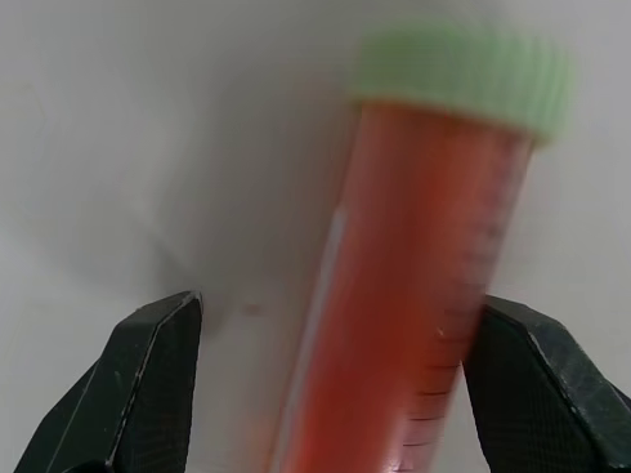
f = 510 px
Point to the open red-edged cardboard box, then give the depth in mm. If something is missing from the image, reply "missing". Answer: missing
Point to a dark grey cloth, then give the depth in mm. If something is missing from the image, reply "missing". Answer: missing
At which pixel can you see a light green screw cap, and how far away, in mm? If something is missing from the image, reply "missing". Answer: (461, 71), 77 millimeters
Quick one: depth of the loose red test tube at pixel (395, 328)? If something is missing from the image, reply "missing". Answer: About 82 millimeters from the camera.
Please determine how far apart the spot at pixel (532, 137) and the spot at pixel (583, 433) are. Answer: Straight line: 45 millimeters.
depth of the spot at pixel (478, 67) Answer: 77 millimeters.
